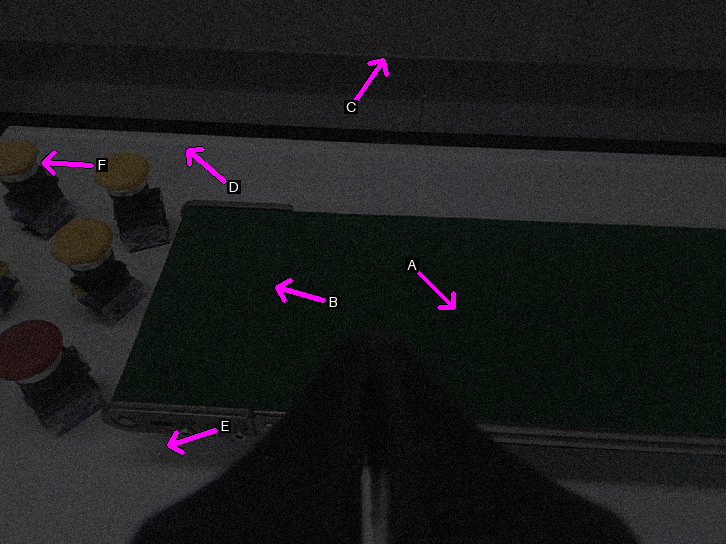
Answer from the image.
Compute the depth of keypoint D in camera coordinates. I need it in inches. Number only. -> 21.2
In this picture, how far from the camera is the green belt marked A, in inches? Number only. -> 13.4
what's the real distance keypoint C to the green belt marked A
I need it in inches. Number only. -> 9.6
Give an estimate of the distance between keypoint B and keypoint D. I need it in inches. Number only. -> 9.9
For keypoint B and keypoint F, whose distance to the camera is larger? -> keypoint F
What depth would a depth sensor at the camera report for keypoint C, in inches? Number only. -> 18.8
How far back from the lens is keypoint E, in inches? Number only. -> 13.8
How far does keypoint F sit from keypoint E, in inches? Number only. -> 12.6
